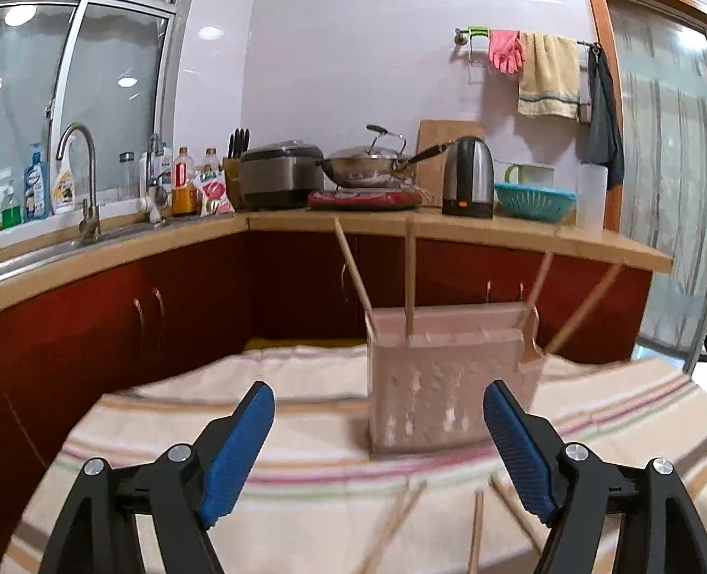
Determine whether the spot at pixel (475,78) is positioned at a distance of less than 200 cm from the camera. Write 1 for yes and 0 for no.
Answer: 1
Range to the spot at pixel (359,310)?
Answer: 86.4 cm
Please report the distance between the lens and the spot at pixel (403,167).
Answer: 94.4 cm
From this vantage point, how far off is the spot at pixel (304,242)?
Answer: 87.9 cm
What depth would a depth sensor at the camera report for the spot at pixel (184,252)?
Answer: 73.3 cm
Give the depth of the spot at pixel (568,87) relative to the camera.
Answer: 82.8 cm
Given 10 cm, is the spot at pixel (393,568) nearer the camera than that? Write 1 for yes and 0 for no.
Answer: 0
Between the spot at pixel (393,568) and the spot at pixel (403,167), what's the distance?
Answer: 96.5 cm
